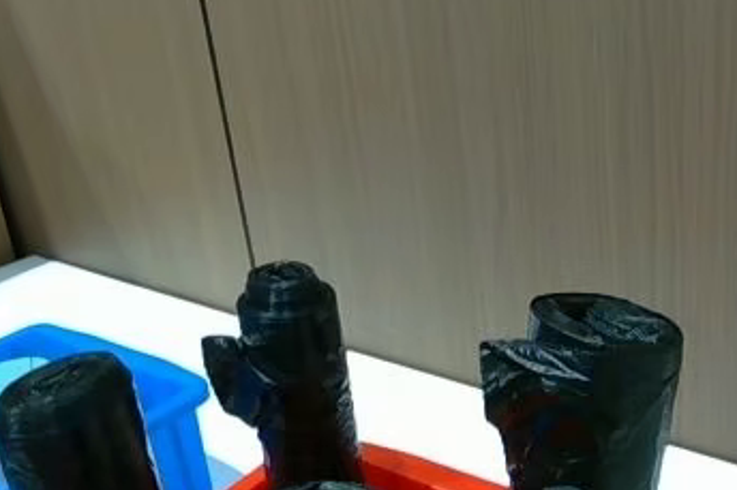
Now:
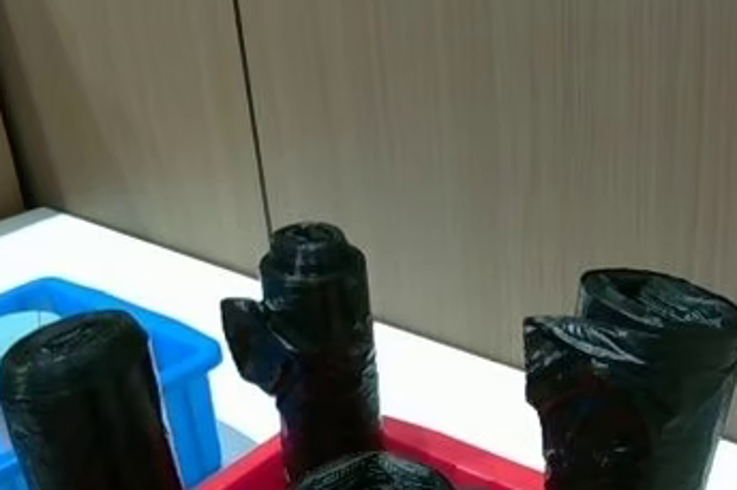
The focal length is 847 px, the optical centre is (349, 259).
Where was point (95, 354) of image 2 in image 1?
[81, 393]
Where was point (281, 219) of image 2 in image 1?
[262, 257]
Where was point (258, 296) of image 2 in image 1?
[236, 333]
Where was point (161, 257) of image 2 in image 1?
[150, 298]
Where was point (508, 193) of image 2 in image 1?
[478, 223]
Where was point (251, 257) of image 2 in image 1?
[232, 295]
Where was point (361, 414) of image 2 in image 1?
[338, 441]
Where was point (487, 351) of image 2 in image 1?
[465, 376]
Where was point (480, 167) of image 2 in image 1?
[451, 199]
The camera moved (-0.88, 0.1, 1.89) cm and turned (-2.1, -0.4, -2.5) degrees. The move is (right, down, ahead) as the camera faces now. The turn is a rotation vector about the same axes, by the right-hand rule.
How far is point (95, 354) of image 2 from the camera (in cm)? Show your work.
In image 1: (81, 393)
Lens distortion: small
With the camera's turn undone = (81, 393) rotated by (2.1, 0.4, 2.5) degrees = (84, 350)
Shift in x = 84 - 95 = -11 px
Pixels from centre = 84 - 349 = -265 px
Depth = (focal length * move right - pixels from centre * move ahead) / shift = (847 * (-0.88) - (-265) * 1.89) / (-11) = (-745.36 - (-500.85)) / (-11) = -244.51 / (-11) = 22.2 cm
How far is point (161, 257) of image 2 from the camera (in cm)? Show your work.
In image 1: (150, 298)
Lens distortion: small
With the camera's turn undone = (150, 298) rotated by (2.1, 0.4, 2.5) degrees = (156, 258)
Shift in x = 156 - 161 = -5 px, too small to triangulate
Depth by eye ~ 74.8 cm
